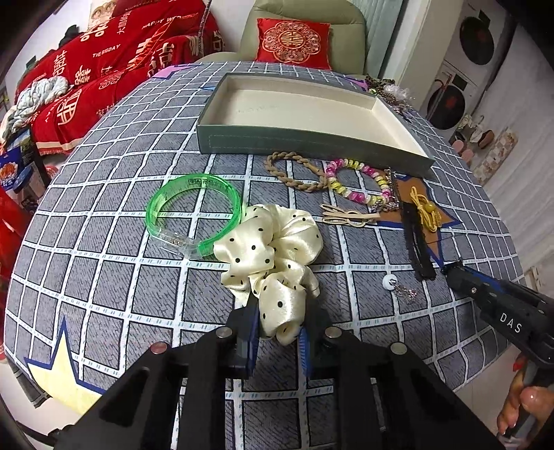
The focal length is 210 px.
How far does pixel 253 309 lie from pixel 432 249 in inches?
7.33

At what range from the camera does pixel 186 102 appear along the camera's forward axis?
0.890 feet

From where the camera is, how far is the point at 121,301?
0.114m

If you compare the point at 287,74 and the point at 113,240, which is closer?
the point at 113,240

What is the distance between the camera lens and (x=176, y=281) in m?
0.129

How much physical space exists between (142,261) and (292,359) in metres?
0.124

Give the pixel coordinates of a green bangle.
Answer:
(194, 186)

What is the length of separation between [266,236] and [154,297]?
86mm

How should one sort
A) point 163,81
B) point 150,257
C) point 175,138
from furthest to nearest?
point 163,81, point 175,138, point 150,257

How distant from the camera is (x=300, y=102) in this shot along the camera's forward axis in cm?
29.4

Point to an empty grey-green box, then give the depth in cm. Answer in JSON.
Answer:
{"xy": [312, 139], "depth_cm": 19.4}

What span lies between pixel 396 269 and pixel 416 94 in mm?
1484

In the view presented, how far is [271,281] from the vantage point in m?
0.104

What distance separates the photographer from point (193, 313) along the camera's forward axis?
0.121 metres

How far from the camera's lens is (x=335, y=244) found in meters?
0.163

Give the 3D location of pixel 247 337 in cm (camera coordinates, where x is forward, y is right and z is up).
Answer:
(7.8, -1.3, -4.0)

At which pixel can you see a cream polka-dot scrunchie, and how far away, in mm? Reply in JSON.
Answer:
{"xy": [270, 243], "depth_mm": 127}

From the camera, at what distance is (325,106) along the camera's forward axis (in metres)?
0.304

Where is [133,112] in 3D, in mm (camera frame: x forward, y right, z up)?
(249, -244, 208)

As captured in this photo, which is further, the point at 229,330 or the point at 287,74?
the point at 287,74
